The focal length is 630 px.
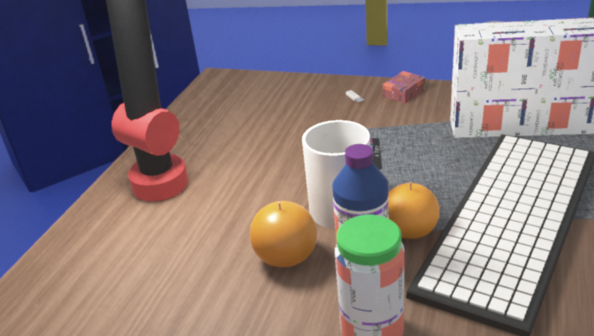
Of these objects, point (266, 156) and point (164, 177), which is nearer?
point (164, 177)

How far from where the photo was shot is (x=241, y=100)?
1.126 meters

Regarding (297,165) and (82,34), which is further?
(82,34)

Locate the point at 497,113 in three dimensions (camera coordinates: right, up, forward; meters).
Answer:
(0.293, 0.079, 0.927)

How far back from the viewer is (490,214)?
0.772m

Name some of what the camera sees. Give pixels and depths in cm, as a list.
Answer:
- box [403, 87]: 105.7 cm
- jar [370, 282]: 57.5 cm
- keyboard [505, 235]: 73.6 cm

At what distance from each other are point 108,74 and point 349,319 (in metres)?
2.426

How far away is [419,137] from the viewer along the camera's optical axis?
38.03 inches

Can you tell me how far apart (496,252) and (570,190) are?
6.22 inches

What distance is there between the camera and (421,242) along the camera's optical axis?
76.6 centimetres

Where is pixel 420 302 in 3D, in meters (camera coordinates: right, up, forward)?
(0.133, -0.145, 0.680)

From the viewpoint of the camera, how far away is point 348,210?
69.2cm

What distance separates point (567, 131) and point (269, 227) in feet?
1.631

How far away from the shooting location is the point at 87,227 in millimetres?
853

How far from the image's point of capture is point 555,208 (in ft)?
2.521

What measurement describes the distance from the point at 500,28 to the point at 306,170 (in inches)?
13.89

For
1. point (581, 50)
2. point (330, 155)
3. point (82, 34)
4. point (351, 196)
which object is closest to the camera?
point (351, 196)

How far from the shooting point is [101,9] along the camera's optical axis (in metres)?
2.734
